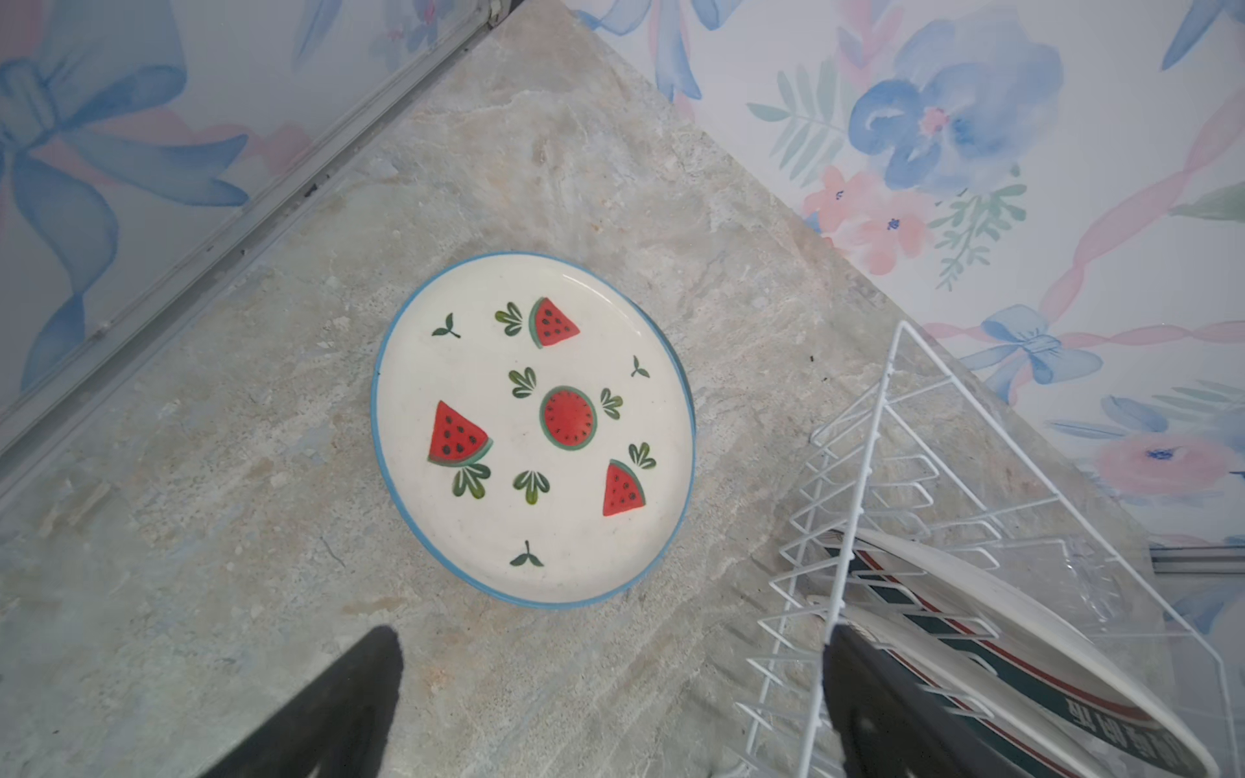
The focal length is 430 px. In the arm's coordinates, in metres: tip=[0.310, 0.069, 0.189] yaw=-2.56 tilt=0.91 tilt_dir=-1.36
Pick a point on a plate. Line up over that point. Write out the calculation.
Plate: pixel (533, 419)
Spot straight below the gripper: (472, 604)
Gap right in the picture ~ 0.022 m
Gap up in the picture ~ 0.099 m
Picture right, in the arm's axes = (cos(yaw), sin(yaw)) = (cos(-2.56), sin(-2.56)) = (-0.836, -0.549)
Picture up, in the arm's axes = (-sin(yaw), cos(yaw)) = (0.549, -0.836)
Move = gap right * picture right + gap up * picture up = 0.022 * (-0.836, -0.549) + 0.099 * (0.549, -0.836) = (0.036, -0.095) m
New position = tip + move = (0.310, 0.069) + (0.036, -0.095) = (0.346, -0.026) m
Distance to move = sqrt(0.036**2 + (-0.095)**2) = 0.102 m
Lined up to begin with (within 0.02 m)? 0.102 >= 0.02, so no
